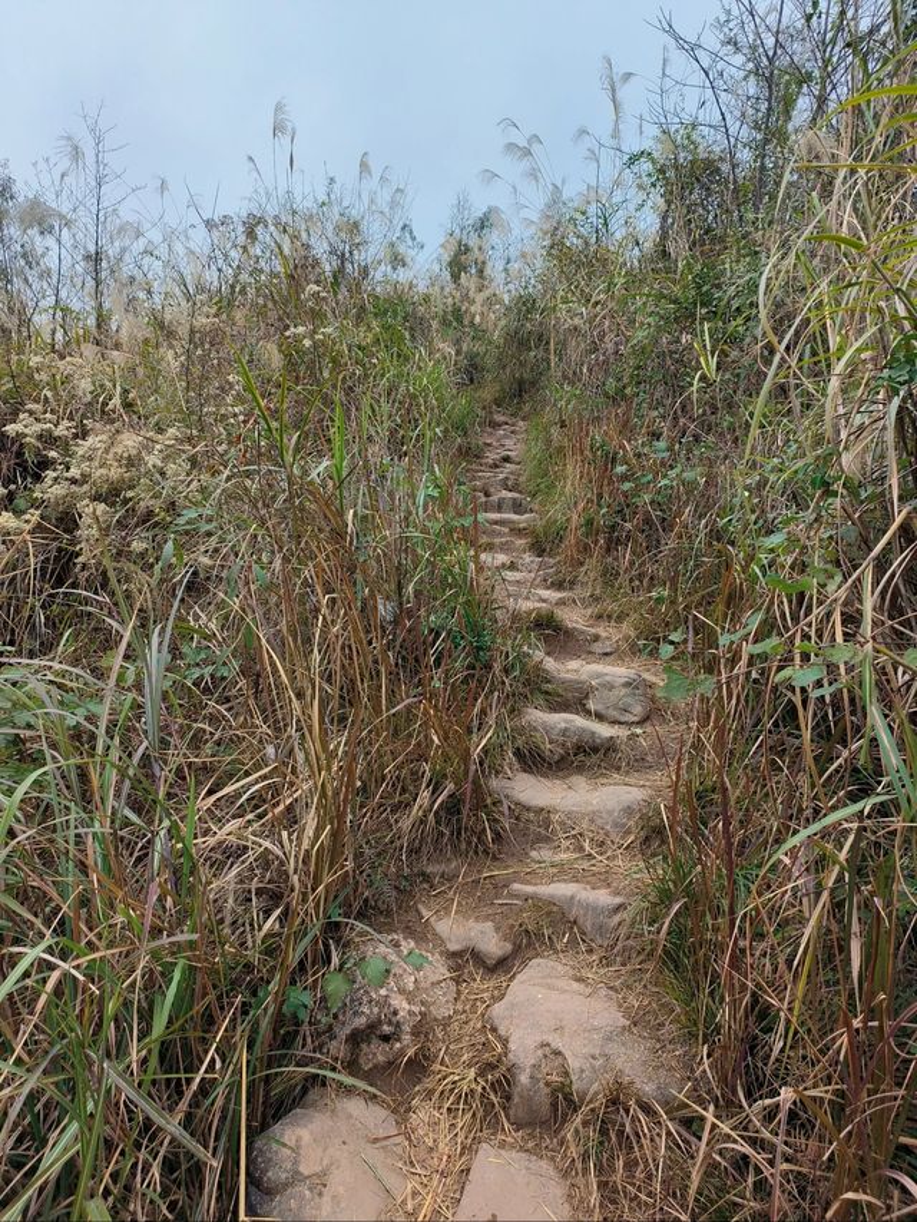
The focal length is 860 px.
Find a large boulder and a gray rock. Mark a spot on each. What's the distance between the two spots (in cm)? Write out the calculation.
Large boulder: at (394, 1007), depth ≈ 207.7 cm
Gray rock: at (570, 1042), depth ≈ 195.1 cm
Difference in the image plane ≈ 40.8 cm
Depth difference = 207.7 - 195.1 = 12.6 cm
Total distance = √(difference in the image plane² + depth difference²) = √(40.8² + 12.6²) = 42.7 cm
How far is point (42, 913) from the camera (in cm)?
188.4
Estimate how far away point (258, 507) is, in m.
2.72
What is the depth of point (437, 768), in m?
2.59
